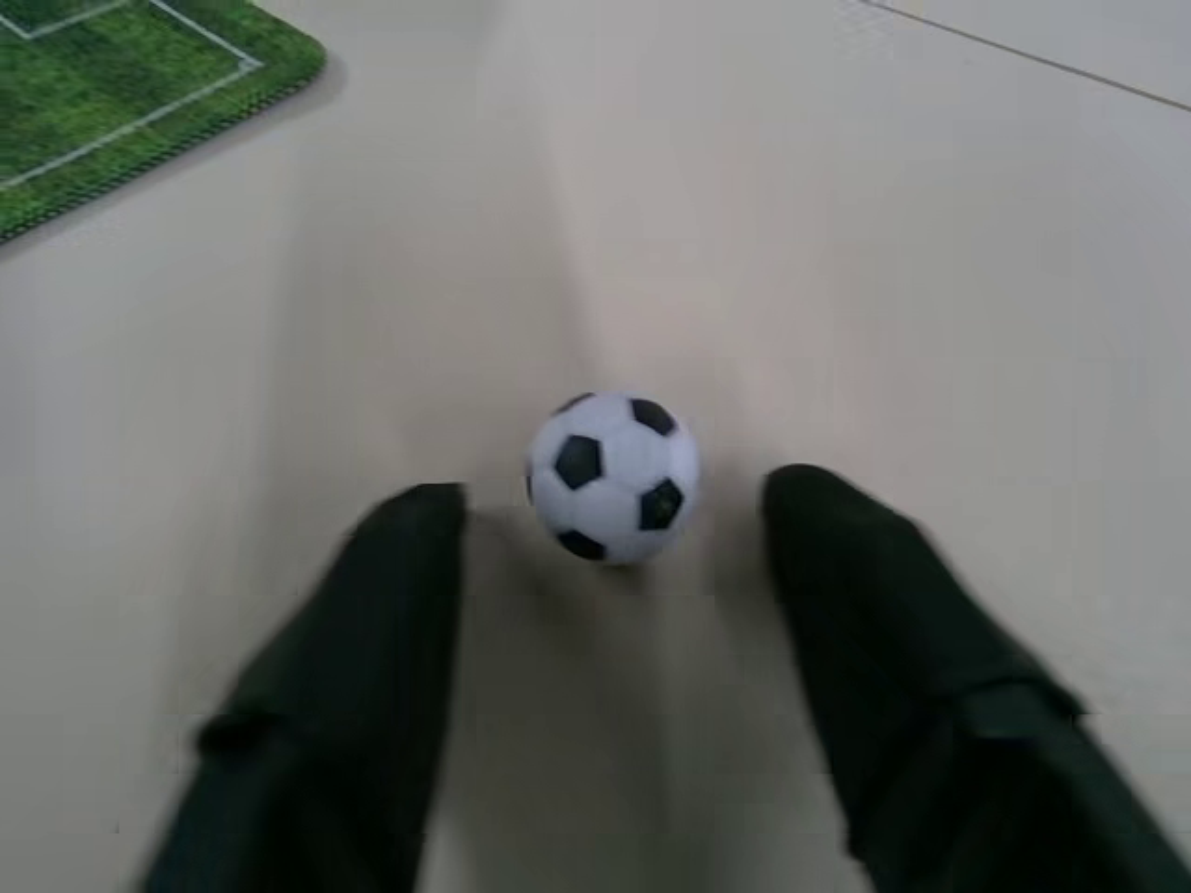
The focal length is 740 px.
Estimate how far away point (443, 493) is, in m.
0.096
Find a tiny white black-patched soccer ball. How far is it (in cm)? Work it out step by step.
Position in the image: (611, 477)
Endpoints: (526, 464), (697, 492)
Size in pixels = sqrt((697 - 526)^2 + (492 - 464)^2) = 173 px
Real size: about 2.1 cm
Distance from the camera = focal length * real size / size in pixels = 740 * 2.1 / 173 = 9.0 cm
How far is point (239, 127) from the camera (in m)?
0.163
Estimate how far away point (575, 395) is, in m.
0.118
